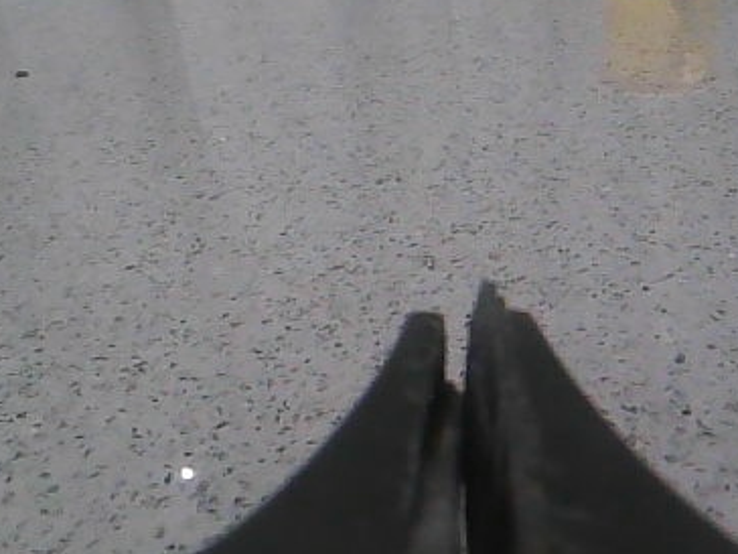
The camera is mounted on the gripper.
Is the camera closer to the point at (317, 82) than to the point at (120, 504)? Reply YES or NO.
NO
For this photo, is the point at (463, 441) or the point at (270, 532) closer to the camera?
the point at (270, 532)
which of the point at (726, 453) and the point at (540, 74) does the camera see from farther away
the point at (540, 74)
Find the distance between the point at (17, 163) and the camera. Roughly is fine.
approx. 0.42 m
